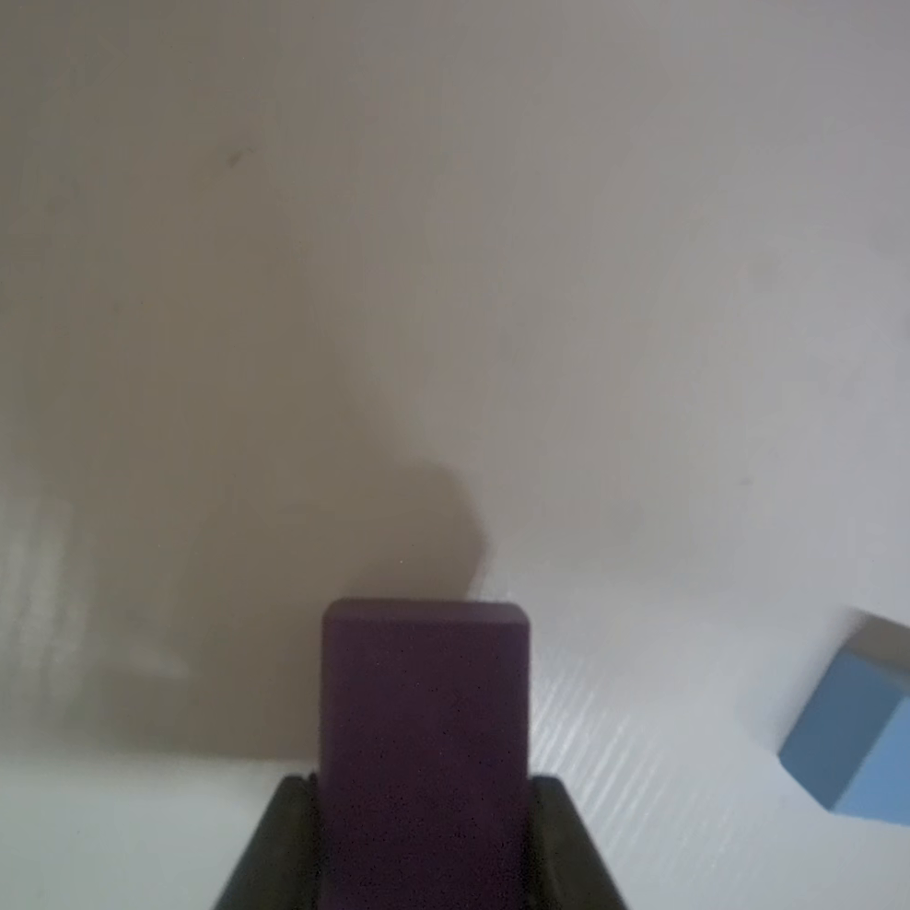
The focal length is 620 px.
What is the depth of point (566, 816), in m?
0.083
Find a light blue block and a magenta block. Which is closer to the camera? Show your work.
Light blue block: pixel (905, 748), depth ≈ 12.4 cm
Magenta block: pixel (426, 663), depth ≈ 8.3 cm
Depths: 8.3 < 12.4
Answer: magenta block
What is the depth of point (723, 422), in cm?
10.2
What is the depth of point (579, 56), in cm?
7.9
